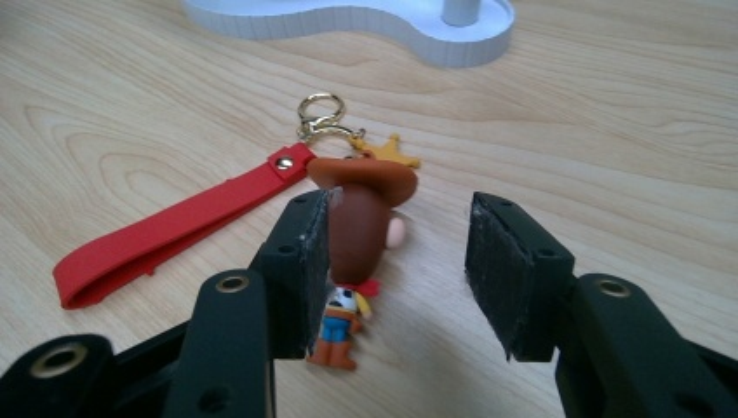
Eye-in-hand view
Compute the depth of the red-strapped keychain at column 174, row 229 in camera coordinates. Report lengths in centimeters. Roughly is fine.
15 cm
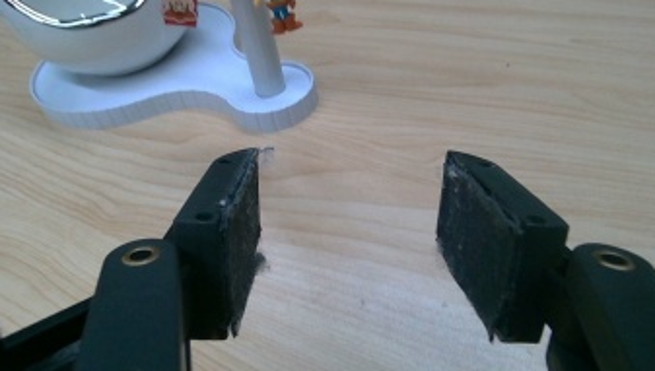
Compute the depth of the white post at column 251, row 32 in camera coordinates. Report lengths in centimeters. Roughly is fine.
23 cm
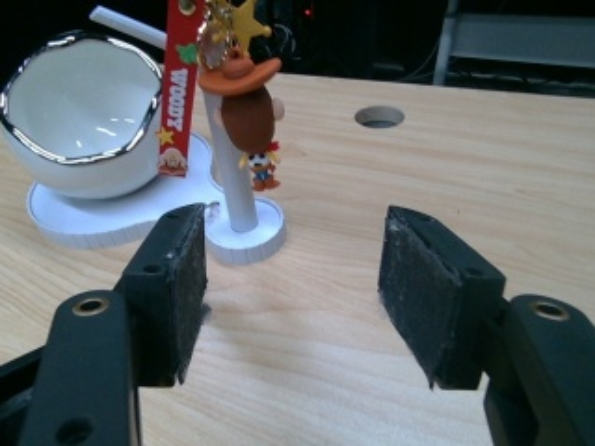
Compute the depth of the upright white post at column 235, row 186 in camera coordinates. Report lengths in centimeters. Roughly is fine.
26 cm
